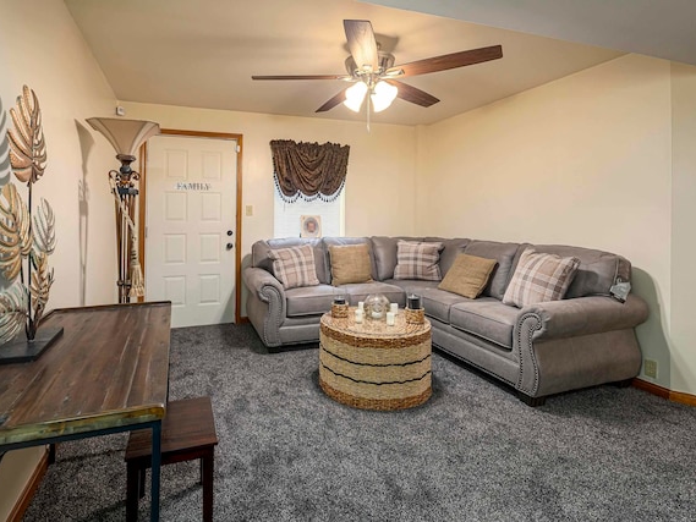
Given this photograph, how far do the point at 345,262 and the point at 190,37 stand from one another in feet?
7.72

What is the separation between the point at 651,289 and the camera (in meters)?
2.67

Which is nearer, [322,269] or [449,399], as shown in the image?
[449,399]

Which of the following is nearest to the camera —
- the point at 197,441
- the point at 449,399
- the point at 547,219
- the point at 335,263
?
the point at 197,441

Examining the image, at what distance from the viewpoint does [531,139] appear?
356 centimetres

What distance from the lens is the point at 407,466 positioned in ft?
6.05

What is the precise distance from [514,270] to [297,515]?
102 inches

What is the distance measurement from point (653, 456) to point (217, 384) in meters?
2.58

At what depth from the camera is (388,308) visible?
2859 millimetres

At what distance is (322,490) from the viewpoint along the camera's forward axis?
5.53 ft

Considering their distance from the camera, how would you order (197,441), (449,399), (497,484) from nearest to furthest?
(197,441)
(497,484)
(449,399)

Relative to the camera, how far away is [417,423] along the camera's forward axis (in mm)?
2245

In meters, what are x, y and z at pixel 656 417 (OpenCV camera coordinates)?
(1.83, 0.93, 2.30)

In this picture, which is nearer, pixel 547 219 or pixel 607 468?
pixel 607 468

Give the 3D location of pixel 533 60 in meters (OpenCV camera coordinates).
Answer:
(1.38, -1.49, 2.90)

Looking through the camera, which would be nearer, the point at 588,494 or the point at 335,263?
the point at 588,494

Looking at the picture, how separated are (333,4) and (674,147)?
2325 mm

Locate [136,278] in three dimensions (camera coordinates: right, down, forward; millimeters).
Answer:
(-1522, 122, 2886)

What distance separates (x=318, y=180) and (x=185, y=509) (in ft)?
11.9

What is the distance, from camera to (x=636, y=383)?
8.98 ft

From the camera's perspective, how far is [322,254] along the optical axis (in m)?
4.31

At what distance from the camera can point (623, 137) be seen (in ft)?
9.22

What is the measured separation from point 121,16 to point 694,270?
3.84 m
